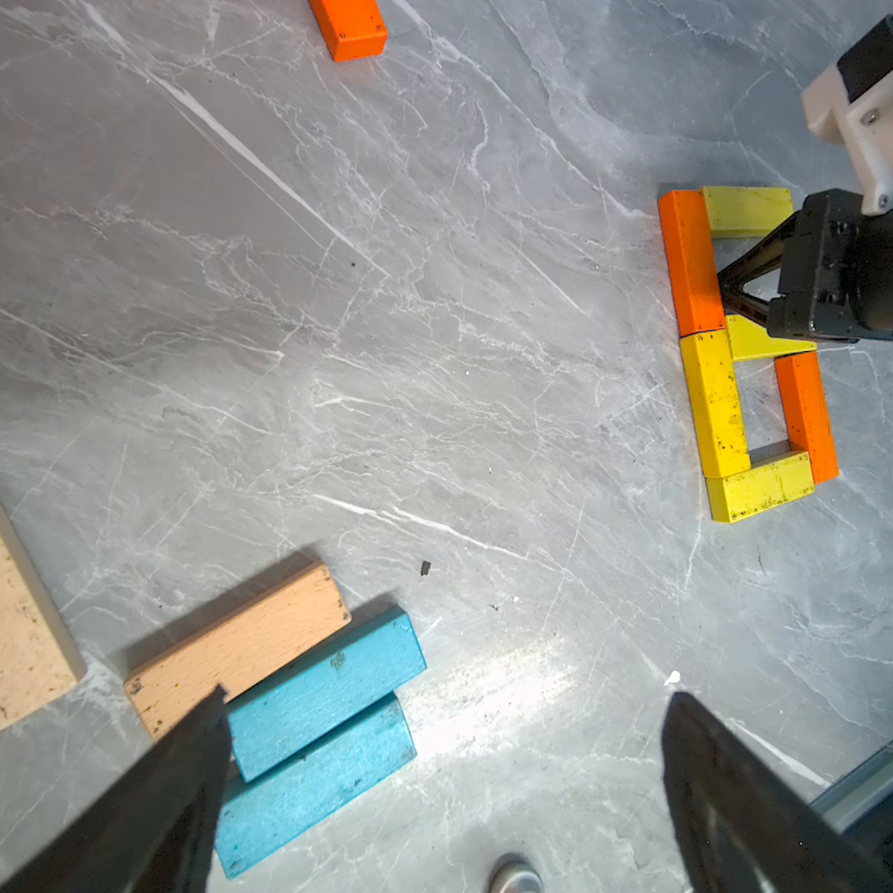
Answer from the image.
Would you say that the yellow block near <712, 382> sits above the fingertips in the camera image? yes
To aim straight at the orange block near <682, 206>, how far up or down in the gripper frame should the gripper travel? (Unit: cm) up 6.7
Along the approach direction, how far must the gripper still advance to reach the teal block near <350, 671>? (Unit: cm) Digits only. 10.0
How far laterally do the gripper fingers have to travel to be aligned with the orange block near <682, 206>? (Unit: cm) right 15.4
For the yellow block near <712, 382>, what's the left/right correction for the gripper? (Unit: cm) right 17.4
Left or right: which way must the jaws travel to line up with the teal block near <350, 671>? left
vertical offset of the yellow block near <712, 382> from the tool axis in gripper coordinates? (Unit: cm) down 3.1
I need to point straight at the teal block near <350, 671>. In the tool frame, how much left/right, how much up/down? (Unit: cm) left 4.7 and down 10.8
